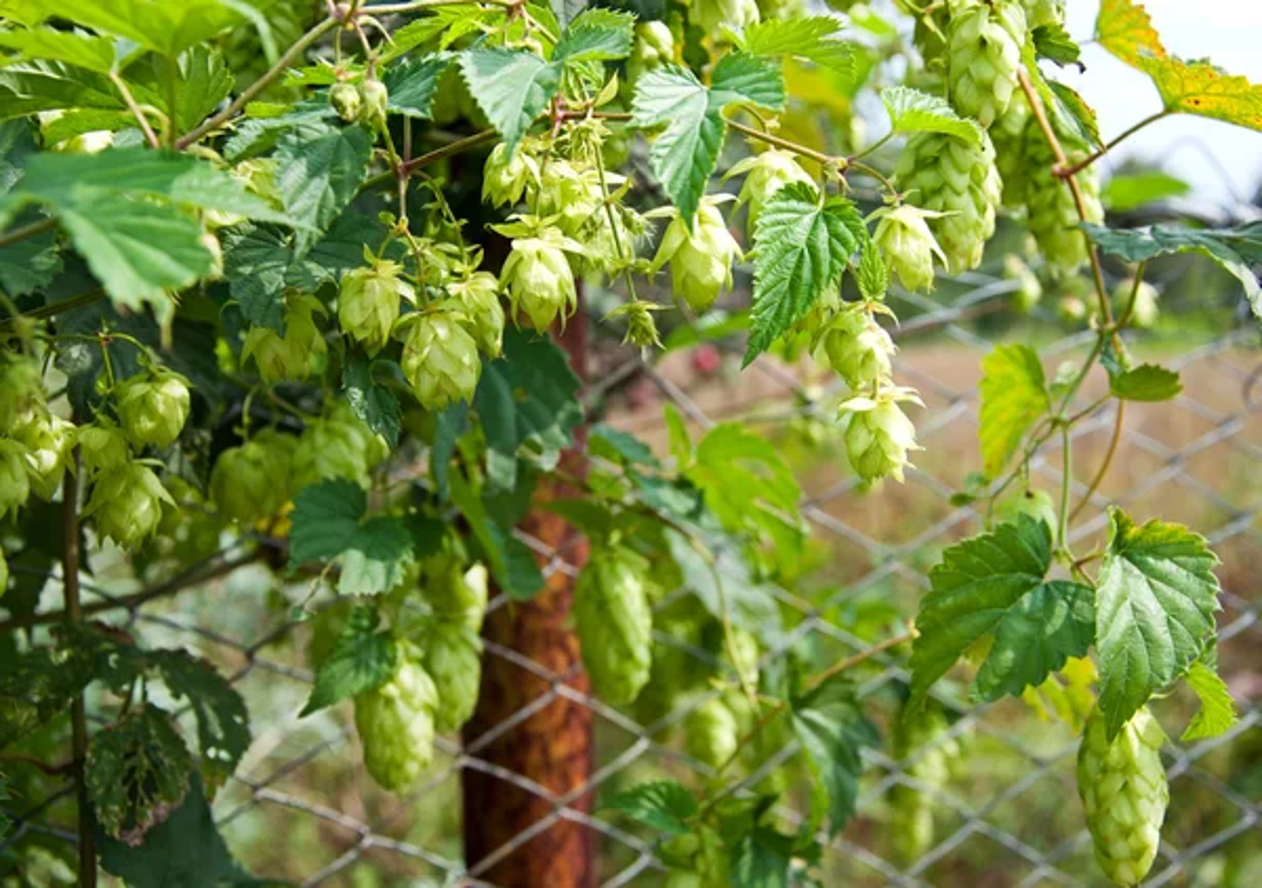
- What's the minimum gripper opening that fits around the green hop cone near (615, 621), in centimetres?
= 2
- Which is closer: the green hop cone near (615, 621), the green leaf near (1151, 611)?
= green leaf
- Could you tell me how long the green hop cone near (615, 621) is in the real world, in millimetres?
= 47
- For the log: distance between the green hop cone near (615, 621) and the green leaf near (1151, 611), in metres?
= 0.17
